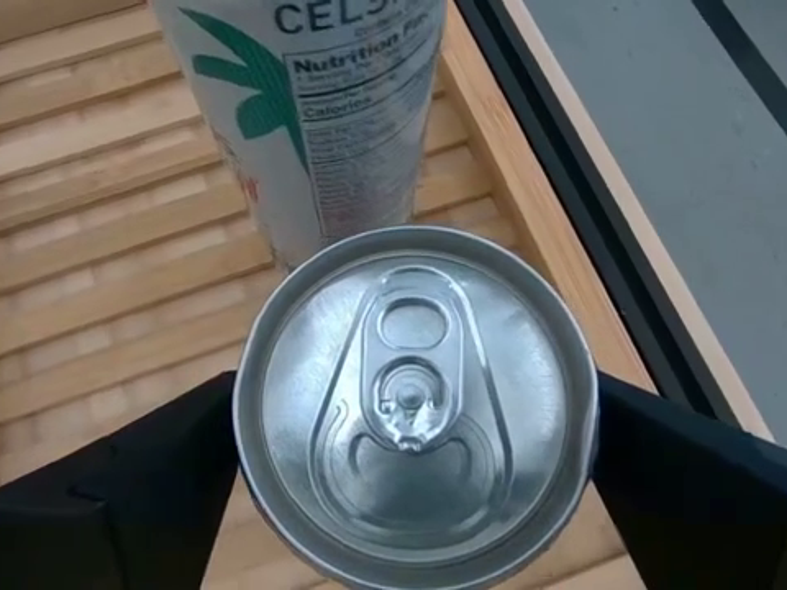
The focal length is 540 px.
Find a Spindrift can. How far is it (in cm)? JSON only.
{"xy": [418, 390], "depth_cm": 8.0}
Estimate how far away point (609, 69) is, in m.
1.189
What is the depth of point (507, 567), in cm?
7.5
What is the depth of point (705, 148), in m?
1.132
